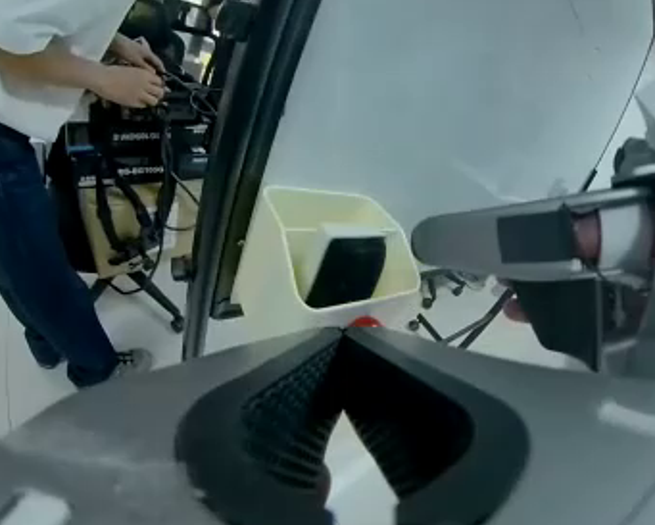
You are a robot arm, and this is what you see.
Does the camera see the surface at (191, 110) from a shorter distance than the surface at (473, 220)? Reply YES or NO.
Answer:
NO
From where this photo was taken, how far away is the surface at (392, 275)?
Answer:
around 24.6 cm
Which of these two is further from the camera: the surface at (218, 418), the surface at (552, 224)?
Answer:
the surface at (552, 224)
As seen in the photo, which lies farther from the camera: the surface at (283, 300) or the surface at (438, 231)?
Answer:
the surface at (283, 300)
